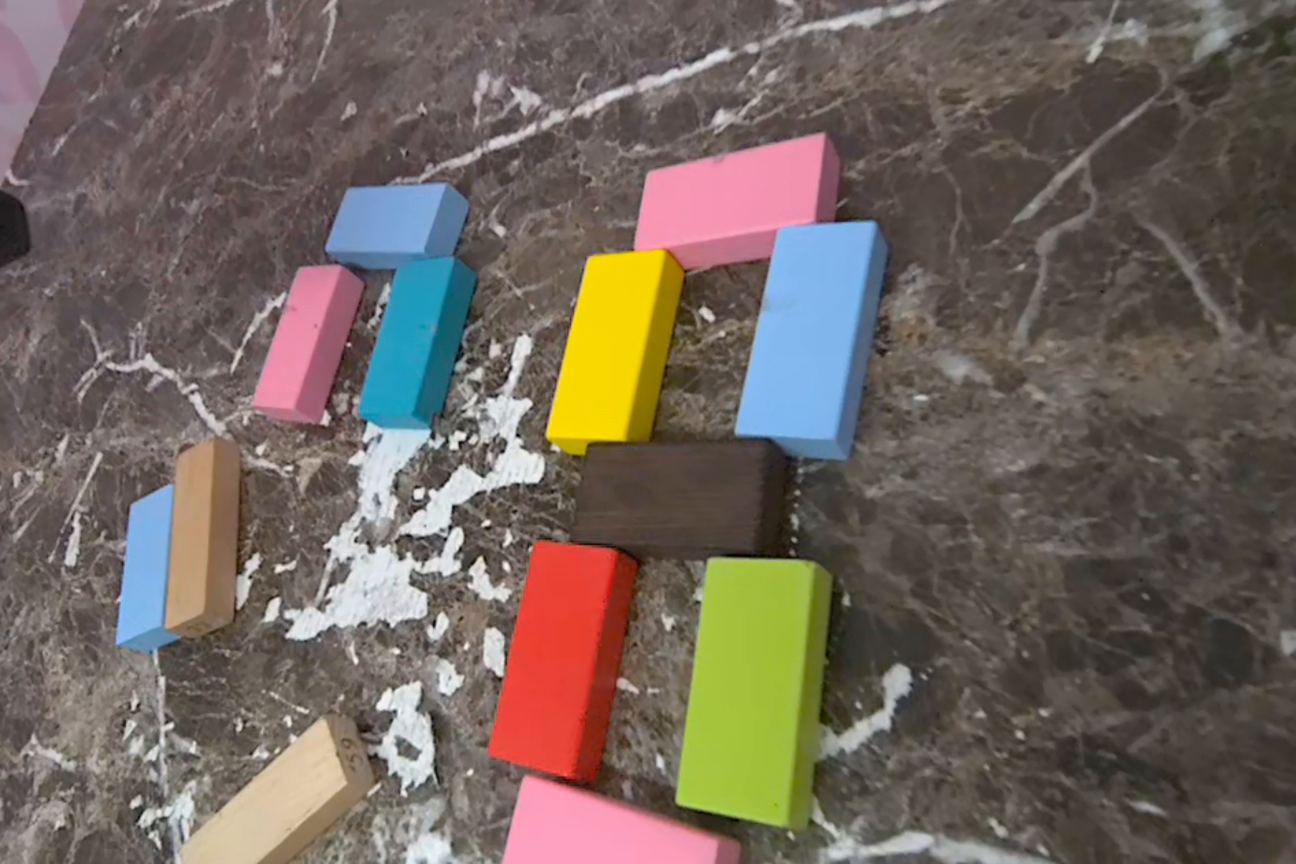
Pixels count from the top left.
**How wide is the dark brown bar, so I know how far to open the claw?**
About 1.3in, judging by the image.

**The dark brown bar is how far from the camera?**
It's about 10.1in away.

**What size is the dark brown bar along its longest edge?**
About 2.5in.

